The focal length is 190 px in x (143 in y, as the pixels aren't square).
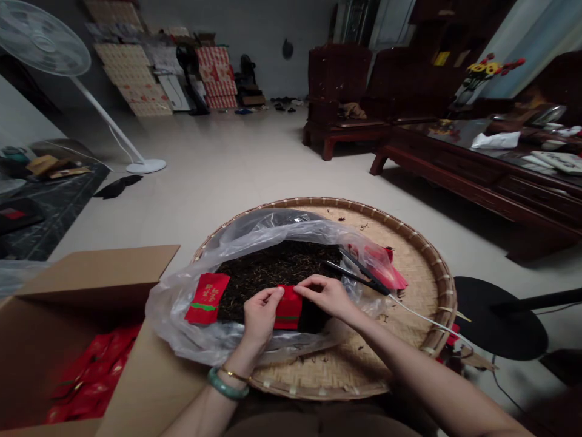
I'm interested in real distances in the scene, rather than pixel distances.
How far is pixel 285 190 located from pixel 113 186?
140.4cm

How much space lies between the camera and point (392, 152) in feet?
4.94

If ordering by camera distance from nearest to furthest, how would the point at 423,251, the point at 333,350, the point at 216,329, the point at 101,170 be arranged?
the point at 216,329 < the point at 333,350 < the point at 423,251 < the point at 101,170

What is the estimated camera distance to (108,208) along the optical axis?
1331mm

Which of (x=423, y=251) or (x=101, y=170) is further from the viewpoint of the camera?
(x=101, y=170)

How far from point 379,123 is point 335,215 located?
179.4cm

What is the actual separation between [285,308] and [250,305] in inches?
2.64

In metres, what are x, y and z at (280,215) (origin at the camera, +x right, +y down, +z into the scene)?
(-0.031, -0.011, 0.544)

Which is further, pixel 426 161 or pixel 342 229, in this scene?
pixel 426 161

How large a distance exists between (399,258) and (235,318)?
1.644 feet

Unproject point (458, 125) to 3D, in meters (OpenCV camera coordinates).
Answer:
(2.119, -1.563, 2.359)

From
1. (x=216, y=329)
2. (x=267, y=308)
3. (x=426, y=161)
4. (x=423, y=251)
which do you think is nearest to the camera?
(x=267, y=308)

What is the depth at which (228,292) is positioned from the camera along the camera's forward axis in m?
0.41

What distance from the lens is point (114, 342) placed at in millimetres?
690

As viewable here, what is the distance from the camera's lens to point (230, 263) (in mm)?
466

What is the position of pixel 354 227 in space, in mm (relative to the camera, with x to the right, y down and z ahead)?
(232, 42, 685)

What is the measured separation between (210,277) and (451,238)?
141.3cm

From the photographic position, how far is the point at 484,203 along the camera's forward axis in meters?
1.09

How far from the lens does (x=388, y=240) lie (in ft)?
2.07

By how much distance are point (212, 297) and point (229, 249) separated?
0.14 m

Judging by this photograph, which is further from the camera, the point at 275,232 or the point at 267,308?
the point at 275,232

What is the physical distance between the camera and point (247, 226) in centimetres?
51.6

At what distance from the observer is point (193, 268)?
440 millimetres
